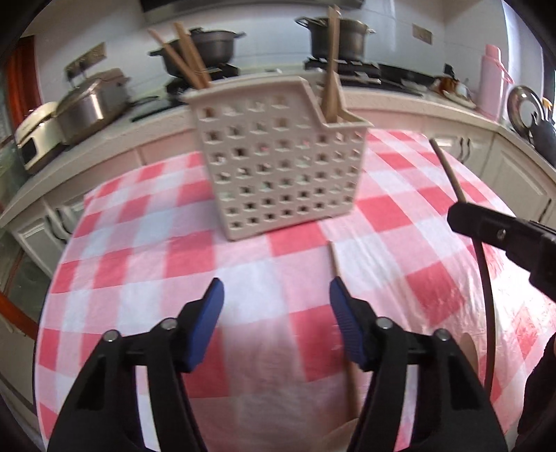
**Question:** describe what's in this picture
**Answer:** A kitchen with a pink and white checked tablecloth, a white perforated basket holding wooden utensils, a few loose utensils on the cloth, black gripper parts in front, and pots on the counter behind.

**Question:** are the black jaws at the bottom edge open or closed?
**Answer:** Open.

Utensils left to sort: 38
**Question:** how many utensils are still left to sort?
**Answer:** There are 38 utensils left to sort.

**Question:** For this image, determine the depth of point 424,345. Round it.
**Answer:** Roughly 6 cm.

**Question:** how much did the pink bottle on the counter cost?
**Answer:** Can't tell from the photo.

